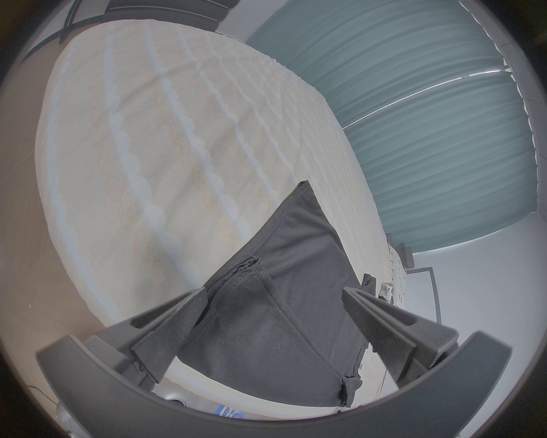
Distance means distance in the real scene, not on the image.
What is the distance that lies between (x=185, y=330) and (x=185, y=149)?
16.5cm

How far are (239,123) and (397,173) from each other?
1.641 m

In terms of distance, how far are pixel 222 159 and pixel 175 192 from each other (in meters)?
0.074

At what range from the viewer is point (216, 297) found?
0.417 ft

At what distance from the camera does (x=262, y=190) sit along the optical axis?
0.688 ft

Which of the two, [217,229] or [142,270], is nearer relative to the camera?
[142,270]

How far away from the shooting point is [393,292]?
63.7cm

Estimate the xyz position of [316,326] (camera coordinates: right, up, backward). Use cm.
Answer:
(7.6, -18.9, -21.9)

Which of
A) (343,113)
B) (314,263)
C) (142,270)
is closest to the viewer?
(142,270)

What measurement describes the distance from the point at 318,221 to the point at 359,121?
1469mm

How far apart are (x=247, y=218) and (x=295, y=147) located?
22.6 centimetres

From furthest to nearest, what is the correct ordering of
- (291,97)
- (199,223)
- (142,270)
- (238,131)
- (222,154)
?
(291,97)
(238,131)
(222,154)
(199,223)
(142,270)

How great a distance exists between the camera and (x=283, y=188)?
0.245 meters

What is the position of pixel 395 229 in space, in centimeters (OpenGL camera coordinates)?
(147.5, -12.0, -145.8)

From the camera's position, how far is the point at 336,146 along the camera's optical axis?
0.616 meters

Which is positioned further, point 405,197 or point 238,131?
point 405,197

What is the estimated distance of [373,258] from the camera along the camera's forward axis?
62.9 cm

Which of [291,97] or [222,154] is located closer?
[222,154]

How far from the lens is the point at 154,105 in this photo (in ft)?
0.377

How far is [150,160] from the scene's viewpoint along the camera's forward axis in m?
0.110

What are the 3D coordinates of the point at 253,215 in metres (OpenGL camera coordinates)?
(-0.024, 0.005, -0.188)

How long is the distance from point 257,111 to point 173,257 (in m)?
0.285

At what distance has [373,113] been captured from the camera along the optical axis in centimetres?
102.5
